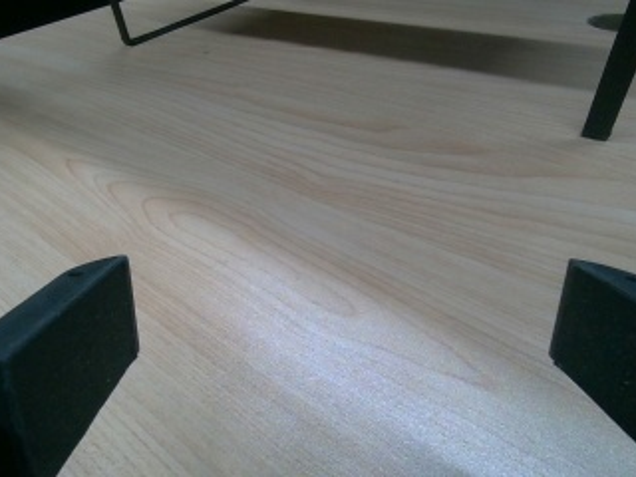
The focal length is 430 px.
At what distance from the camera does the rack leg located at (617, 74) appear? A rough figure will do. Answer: 27 centimeters
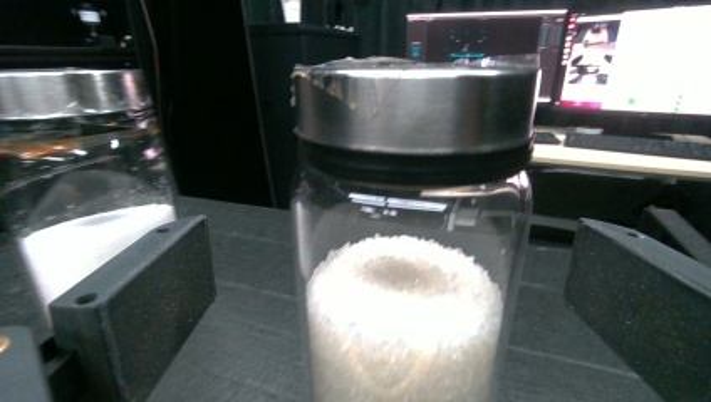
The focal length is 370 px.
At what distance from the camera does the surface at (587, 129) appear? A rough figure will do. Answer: 158 centimeters
